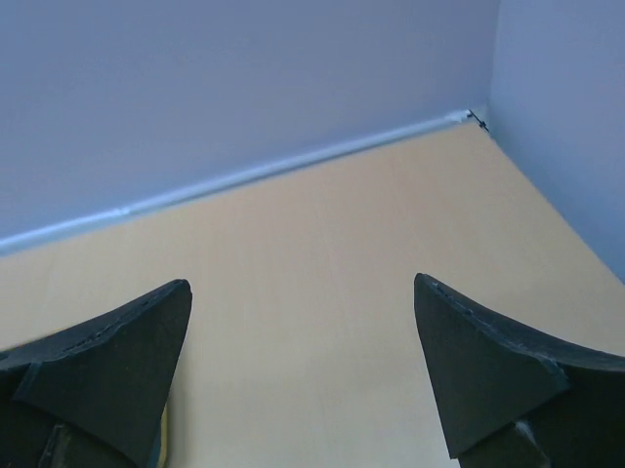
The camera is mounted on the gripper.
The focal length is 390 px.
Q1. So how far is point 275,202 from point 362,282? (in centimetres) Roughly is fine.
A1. Somewhere around 17 centimeters.

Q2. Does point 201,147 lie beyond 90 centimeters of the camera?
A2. No

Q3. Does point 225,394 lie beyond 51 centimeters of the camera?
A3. No

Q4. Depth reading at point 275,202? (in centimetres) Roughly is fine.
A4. 48 centimeters.

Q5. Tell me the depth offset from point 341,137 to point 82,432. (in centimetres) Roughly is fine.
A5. Roughly -47 centimeters.

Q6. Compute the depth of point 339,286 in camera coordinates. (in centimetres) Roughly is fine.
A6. Its depth is about 38 centimeters.

